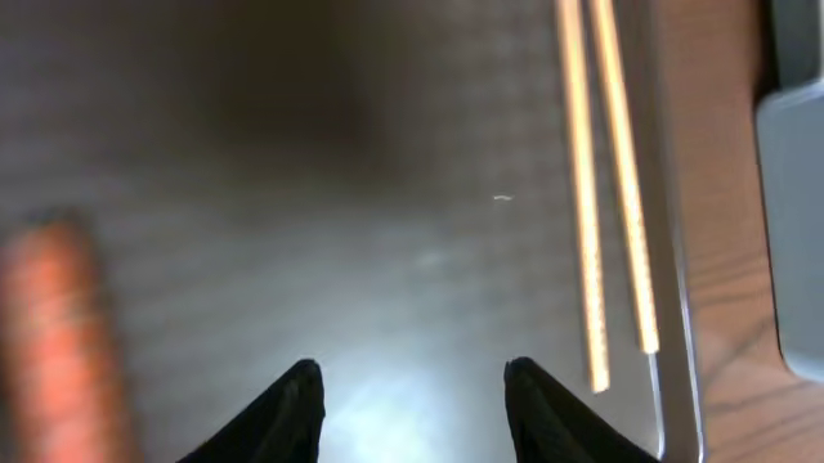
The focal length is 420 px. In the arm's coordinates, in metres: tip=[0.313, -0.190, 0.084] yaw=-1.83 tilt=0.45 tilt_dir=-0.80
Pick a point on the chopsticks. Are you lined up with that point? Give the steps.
Chopsticks: pixel (586, 193)
Going straight down, the gripper lands at: (362, 295)
Error right in the image ≈ 0.107 m
Error up in the image ≈ 0.046 m
Image right, in the arm's axes = (cos(yaw), sin(yaw)) = (cos(-1.83), sin(-1.83)) = (-0.256, -0.967)
Image up, in the arm's axes = (-sin(yaw), cos(yaw)) = (0.967, -0.256)
Move = error right * image right + error up * image up = 0.107 * (-0.256, -0.967) + 0.046 * (0.967, -0.256) = (0.017, -0.115) m
Target = tip + move = (0.313, -0.190) + (0.017, -0.115) = (0.330, -0.305) m
Distance to move = sqrt(0.017^2 + (-0.115)^2) = 0.116 m
Lined up (within 0.02 m)? 0.116 >= 0.02, so no
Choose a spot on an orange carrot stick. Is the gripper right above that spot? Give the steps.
Orange carrot stick: pixel (52, 336)
Going straight down, the gripper lands at: (362, 295)
Error right in the image ≈ -0.117 m
Error up in the image ≈ -0.010 m
Image right, in the arm's axes = (cos(yaw), sin(yaw)) = (cos(-1.83), sin(-1.83)) = (-0.256, -0.967)
Image up, in the arm's axes = (-sin(yaw), cos(yaw)) = (0.967, -0.256)
Move = error right * image right + error up * image up = -0.117 * (-0.256, -0.967) + (-0.010) * (0.967, -0.256) = (0.020, 0.116) m
Target = tip + move = (0.313, -0.190) + (0.020, 0.116) = (0.333, -0.074) m
Distance to move = sqrt(0.020^2 + 0.116^2) = 0.118 m
Lined up (within 0.02 m)? 0.118 >= 0.02, so no
